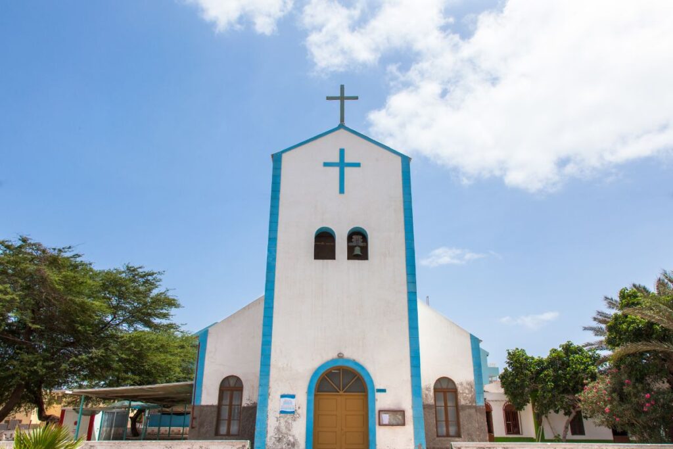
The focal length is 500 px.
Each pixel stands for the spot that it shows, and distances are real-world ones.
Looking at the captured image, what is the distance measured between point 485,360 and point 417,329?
135 inches

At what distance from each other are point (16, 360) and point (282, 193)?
1596cm

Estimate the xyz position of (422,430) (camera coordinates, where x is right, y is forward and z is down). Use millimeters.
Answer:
(2094, 12102, 5000)

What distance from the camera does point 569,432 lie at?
28.8 m

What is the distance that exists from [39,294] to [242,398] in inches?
536

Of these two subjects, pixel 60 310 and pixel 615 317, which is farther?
pixel 60 310

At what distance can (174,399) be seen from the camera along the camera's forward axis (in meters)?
22.0

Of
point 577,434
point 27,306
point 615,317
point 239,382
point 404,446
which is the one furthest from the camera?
point 577,434

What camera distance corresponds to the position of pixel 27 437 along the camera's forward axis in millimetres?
6938

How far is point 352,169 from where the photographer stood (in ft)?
48.2

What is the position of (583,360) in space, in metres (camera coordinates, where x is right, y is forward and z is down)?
(12.77, 25.78, 7.02)

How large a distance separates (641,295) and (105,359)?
73.2 ft

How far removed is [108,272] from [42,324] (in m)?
4.05

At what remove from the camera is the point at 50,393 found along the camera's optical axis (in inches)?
958

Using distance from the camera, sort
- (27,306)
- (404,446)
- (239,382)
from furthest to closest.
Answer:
1. (27,306)
2. (239,382)
3. (404,446)

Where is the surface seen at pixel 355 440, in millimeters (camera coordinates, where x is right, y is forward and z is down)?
(458, 12203, 5283)

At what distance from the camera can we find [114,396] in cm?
1875

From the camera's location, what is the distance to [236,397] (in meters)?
14.4

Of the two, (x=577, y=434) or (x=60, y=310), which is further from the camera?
(x=577, y=434)

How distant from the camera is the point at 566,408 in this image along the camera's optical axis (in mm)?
25844

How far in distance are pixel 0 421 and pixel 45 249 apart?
25.9 ft

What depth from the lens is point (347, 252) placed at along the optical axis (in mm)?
13672

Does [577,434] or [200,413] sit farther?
[577,434]
